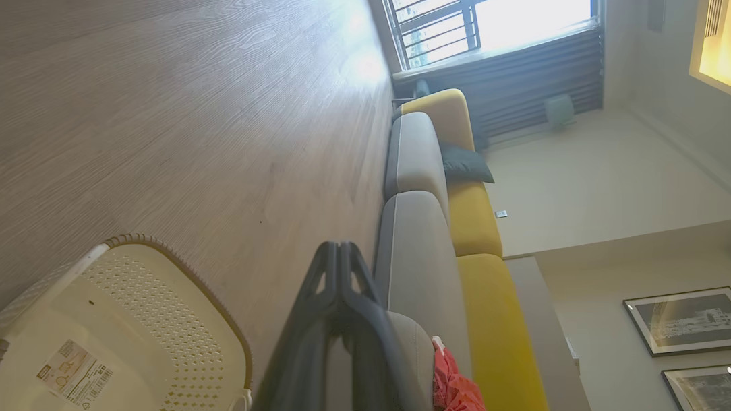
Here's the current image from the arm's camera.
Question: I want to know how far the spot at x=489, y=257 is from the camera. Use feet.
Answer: 6.9

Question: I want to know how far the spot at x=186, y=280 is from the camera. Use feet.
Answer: 1.4

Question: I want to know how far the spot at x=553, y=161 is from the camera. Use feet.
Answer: 10.4

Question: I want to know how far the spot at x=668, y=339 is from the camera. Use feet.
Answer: 6.3

